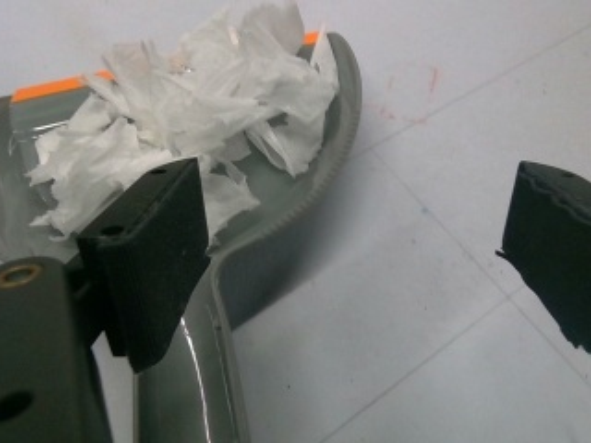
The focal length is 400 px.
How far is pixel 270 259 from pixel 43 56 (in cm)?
19.2

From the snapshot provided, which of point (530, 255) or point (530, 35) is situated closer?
point (530, 255)

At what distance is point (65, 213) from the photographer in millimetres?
171

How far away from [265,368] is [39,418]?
106 millimetres

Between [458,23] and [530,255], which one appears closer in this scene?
[530,255]

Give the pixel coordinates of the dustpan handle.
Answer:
(191, 370)

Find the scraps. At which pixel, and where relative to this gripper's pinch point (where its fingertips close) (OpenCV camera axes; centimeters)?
(209, 102), offset (-5.0, -4.5, 6.5)

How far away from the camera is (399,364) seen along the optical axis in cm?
14.4

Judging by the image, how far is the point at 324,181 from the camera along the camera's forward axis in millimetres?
171

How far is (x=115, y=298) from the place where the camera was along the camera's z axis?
0.244ft

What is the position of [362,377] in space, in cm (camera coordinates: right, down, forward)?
(2.5, 5.7, 14.3)

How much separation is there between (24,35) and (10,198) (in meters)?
0.122

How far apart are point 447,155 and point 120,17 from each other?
21.7 cm

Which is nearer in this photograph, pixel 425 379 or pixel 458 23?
pixel 425 379

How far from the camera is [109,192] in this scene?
167 mm

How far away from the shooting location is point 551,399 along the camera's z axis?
133 mm

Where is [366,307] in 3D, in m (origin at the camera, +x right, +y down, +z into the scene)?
(0.028, 0.034, 0.156)

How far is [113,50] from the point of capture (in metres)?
0.187

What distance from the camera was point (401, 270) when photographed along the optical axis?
0.162 meters
